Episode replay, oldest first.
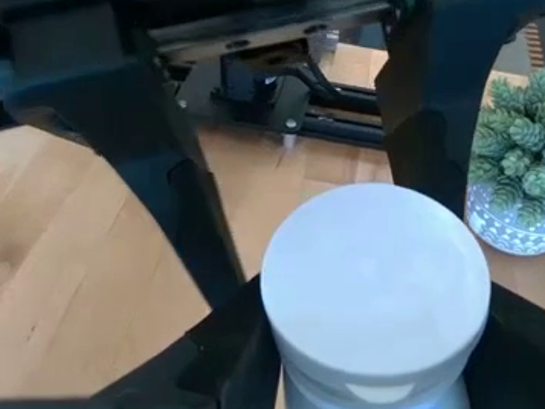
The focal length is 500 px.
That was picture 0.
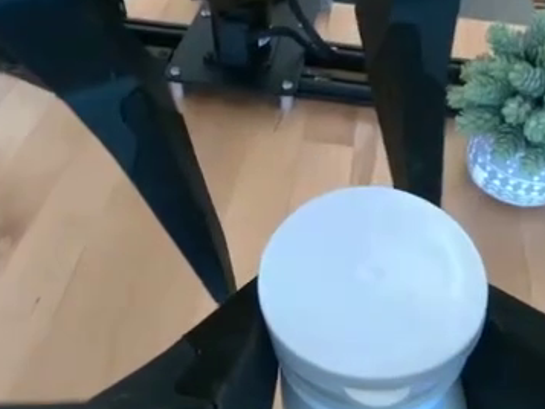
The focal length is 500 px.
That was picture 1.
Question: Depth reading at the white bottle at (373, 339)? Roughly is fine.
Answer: 8cm.

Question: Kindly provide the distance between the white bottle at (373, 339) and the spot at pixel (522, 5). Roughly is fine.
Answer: 273cm.

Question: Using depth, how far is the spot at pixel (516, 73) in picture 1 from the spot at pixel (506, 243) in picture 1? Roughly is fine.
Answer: 13cm.

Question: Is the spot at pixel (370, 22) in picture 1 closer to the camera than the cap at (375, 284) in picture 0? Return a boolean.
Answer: False

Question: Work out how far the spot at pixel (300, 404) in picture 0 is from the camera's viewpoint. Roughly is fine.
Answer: 9cm.

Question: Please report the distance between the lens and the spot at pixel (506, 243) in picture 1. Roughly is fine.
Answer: 37cm.

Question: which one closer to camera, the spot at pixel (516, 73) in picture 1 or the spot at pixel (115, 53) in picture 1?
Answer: The spot at pixel (115, 53) in picture 1.

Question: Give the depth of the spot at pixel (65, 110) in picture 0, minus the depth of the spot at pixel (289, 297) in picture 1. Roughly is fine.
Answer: 3cm.

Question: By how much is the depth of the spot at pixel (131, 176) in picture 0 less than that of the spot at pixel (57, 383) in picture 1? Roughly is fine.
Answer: 18cm.

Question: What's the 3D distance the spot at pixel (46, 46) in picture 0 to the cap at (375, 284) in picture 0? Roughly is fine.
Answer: 8cm.

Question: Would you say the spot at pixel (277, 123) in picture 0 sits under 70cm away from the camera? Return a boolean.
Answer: True

